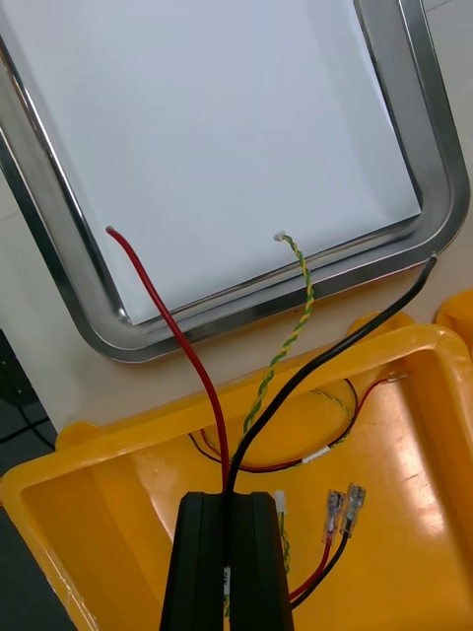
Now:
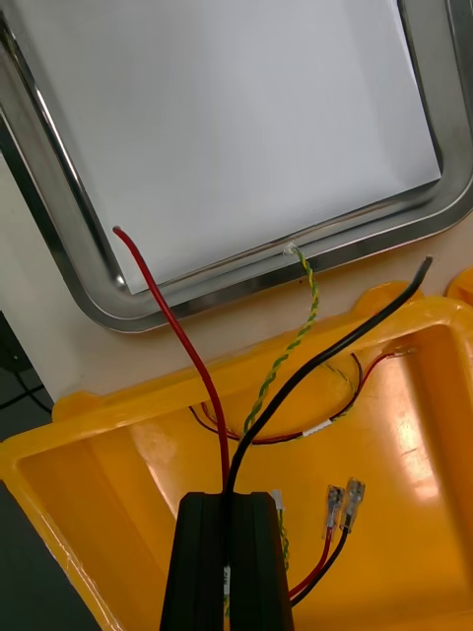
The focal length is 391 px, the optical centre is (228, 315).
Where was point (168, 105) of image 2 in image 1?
[167, 152]
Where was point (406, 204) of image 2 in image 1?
[391, 237]
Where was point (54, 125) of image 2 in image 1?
[63, 171]
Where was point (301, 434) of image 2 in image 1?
[300, 461]
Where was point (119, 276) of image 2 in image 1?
[121, 309]
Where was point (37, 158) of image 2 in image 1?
[47, 200]
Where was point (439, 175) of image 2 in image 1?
[419, 210]
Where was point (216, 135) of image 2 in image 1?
[212, 177]
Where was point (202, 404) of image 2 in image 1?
[201, 431]
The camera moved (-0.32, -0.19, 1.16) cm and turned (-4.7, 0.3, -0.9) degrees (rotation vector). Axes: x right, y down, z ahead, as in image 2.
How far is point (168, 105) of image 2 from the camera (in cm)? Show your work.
Match in image 1: (167, 152)
Lens distortion: small
Without the rotation = (167, 152) rotated by (4.7, -0.3, 0.9) degrees = (165, 112)
Disparity in y = 112 - 105 = 7 px, too small to triangulate
Estimated depth: about 23.7 cm
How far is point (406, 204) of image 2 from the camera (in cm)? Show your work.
Match in image 1: (391, 237)
Lens distortion: small
Without the rotation = (391, 237) rotated by (4.7, -0.3, 0.9) degrees = (393, 206)
Disparity in x = 393 - 406 = -13 px
Pixels from centre = 393 - 228 = 165 px
Depth = (focal length * move right - pixels from centre * move ahead) / disparity = (391 * (-0.32) - 165 * 1.16) / (-13) = (-125.12 - 191.4) / (-13) = -316.52 / (-13) = 24.3 cm
